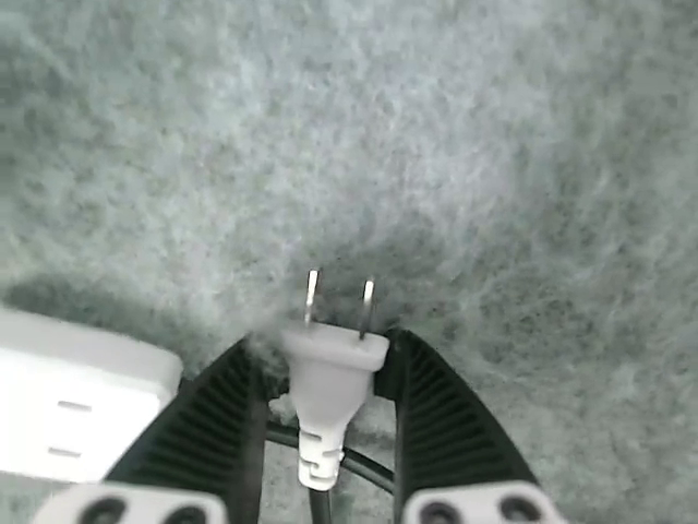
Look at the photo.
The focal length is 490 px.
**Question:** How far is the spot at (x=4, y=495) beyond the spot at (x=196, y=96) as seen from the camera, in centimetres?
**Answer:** Depth-wise, the spot at (x=4, y=495) exceeds the spot at (x=196, y=96) by 2.6cm.

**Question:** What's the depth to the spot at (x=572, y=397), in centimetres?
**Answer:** The depth at the spot at (x=572, y=397) is 12.6cm.

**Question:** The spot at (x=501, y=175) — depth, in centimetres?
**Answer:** Relative to the camera, the spot at (x=501, y=175) sits at a depth of 11.2cm.

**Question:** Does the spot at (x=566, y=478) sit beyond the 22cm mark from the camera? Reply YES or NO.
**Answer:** NO

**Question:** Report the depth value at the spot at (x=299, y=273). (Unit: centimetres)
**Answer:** The spot at (x=299, y=273) has a depth from the camera of 11.7cm.

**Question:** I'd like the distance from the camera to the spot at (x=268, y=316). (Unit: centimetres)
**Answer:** Measured from the camera, the spot at (x=268, y=316) is 12.0cm away.

